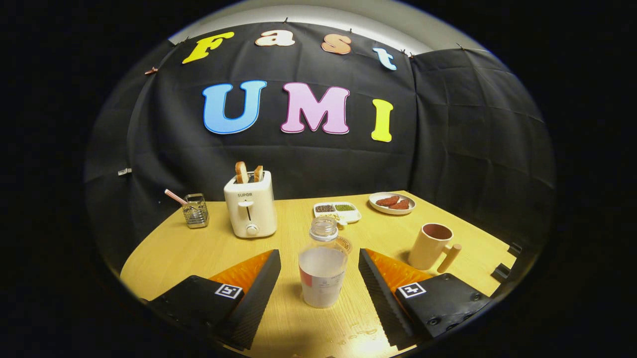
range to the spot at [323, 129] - 74.3 centimetres
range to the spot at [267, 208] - 37.9 centimetres
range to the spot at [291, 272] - 27.2 centimetres
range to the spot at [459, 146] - 74.5 centimetres
